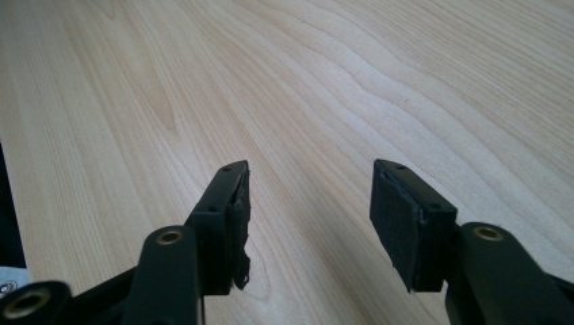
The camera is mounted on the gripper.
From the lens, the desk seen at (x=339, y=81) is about 17.5 centimetres away.
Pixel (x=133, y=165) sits 18.8 centimetres from the camera.
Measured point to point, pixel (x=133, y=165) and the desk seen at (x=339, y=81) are 14.0 centimetres apart.
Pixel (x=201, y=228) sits 7.0 centimetres from the camera.
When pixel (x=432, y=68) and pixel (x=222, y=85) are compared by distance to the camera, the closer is pixel (x=432, y=68).
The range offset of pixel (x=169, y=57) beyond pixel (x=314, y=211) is 6.7 centimetres.
